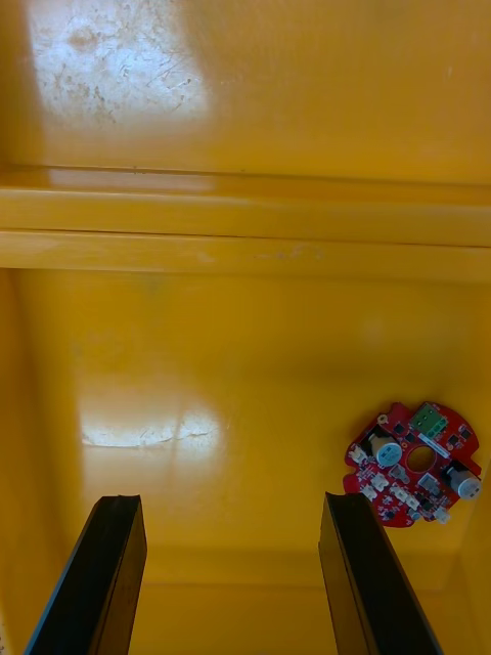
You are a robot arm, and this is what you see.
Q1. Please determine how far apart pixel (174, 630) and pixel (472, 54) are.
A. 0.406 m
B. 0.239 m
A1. A

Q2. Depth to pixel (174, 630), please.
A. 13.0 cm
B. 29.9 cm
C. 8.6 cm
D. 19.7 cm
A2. B

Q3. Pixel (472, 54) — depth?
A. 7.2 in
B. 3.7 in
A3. A

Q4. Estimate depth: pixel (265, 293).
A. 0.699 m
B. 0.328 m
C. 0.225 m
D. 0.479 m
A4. C

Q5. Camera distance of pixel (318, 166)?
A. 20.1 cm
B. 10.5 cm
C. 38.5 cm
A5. A

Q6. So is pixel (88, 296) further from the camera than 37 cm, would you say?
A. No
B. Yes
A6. A

